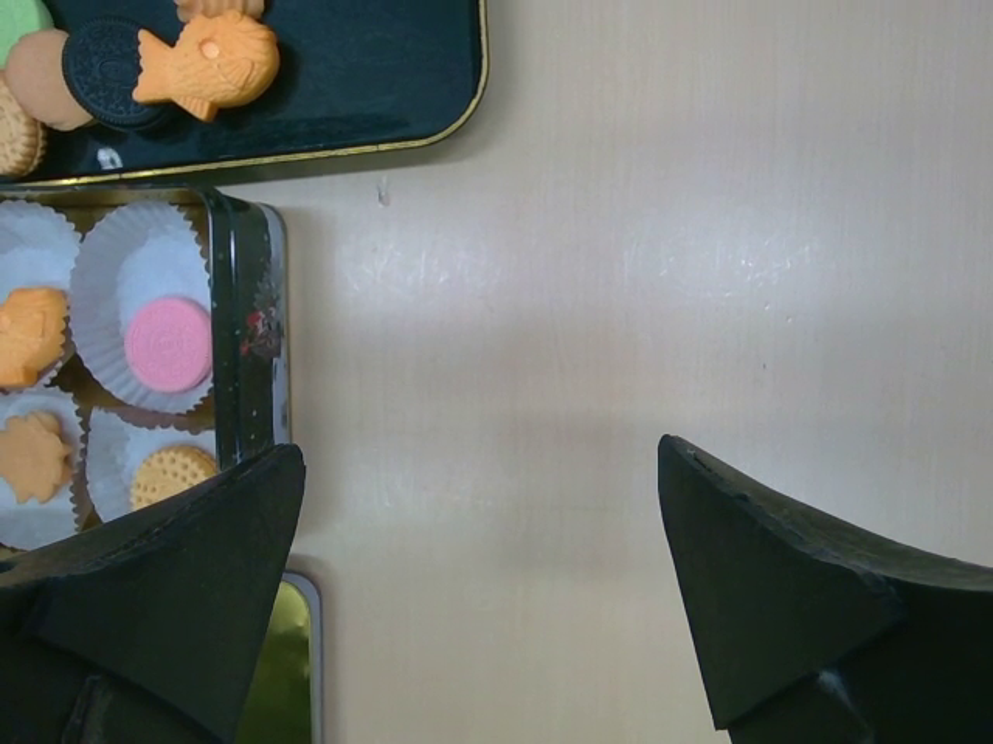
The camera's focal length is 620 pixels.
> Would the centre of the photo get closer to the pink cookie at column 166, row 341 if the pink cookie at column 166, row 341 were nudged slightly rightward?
yes
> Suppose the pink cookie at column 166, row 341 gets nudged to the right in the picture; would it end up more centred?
yes
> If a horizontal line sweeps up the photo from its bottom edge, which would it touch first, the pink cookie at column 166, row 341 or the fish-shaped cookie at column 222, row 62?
the pink cookie
